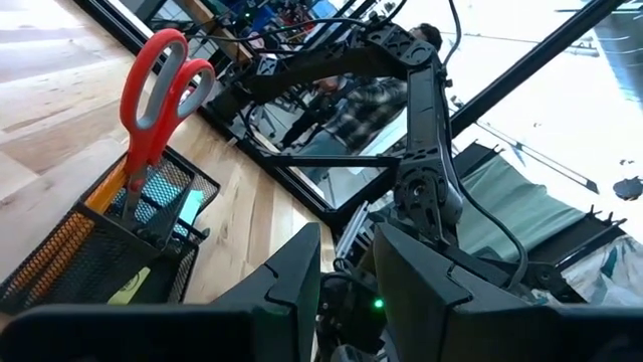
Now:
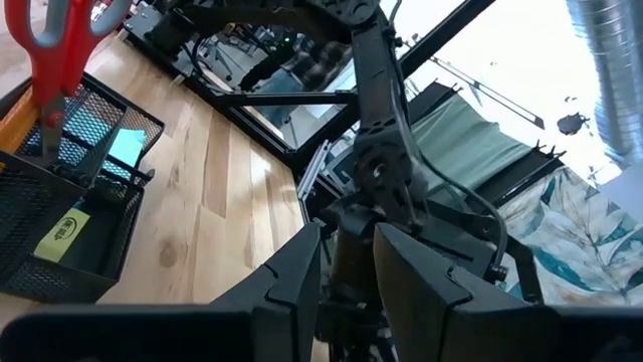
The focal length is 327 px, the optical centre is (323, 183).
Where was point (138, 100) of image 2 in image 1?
[197, 161]
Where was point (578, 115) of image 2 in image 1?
[637, 179]
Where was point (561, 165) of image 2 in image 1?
[622, 234]
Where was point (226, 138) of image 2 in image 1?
[271, 197]
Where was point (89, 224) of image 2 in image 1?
[149, 278]
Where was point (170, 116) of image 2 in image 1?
[223, 176]
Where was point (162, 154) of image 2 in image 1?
[215, 213]
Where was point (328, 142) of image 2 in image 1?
[367, 203]
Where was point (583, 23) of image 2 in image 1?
[633, 87]
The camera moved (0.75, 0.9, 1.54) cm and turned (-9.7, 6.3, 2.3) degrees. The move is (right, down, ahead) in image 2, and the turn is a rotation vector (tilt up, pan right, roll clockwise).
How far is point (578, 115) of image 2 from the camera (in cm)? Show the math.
Same point in image 1: (637, 179)
Lens distortion: small
Without the rotation = (637, 179) rotated by (9.7, -6.3, -2.3) degrees = (578, 115)
Disparity in x = 578 - 578 = 0 px, too small to triangulate
Depth by eye: about 345.8 cm
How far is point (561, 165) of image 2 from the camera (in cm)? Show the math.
Same point in image 1: (622, 234)
Lens distortion: small
Without the rotation = (622, 234) rotated by (9.7, -6.3, -2.3) degrees = (560, 166)
Disparity in x = 560 - 561 = -1 px, too small to triangulate
Depth by eye: about 199.1 cm
